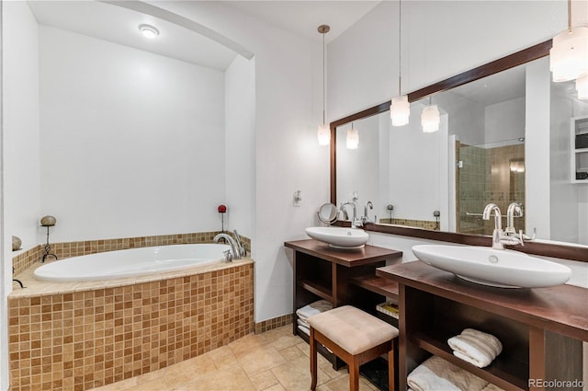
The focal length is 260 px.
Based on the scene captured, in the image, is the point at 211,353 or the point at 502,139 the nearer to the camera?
the point at 502,139

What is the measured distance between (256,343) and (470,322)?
5.30 ft

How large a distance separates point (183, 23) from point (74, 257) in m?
2.39

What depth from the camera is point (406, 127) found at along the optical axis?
2.09 metres

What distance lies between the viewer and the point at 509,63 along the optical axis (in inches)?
57.1

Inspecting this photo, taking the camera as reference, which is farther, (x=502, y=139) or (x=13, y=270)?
(x=13, y=270)

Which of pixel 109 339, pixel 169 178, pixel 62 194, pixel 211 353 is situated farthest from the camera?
pixel 169 178

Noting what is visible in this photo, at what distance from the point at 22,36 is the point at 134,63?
96cm

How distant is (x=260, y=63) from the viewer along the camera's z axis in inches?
95.1

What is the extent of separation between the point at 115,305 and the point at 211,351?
32.7 inches

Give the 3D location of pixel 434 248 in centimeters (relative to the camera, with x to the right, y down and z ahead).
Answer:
(80, 30, 148)

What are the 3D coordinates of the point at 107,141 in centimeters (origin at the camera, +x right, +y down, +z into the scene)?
(-199, -58, 275)

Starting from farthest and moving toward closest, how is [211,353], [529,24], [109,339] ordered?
1. [211,353]
2. [109,339]
3. [529,24]

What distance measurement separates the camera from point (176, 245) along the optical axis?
120 inches

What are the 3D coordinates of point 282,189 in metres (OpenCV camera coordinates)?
(-0.11, -0.06, 2.52)

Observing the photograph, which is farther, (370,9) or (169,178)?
(169,178)

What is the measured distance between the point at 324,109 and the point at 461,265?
2.10 m

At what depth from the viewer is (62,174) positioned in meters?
2.54

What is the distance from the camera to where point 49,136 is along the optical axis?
2.49 metres

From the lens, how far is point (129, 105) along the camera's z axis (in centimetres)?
286

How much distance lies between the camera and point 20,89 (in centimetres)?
200

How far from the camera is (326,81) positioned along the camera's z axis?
9.16ft

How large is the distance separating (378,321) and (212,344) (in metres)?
1.38
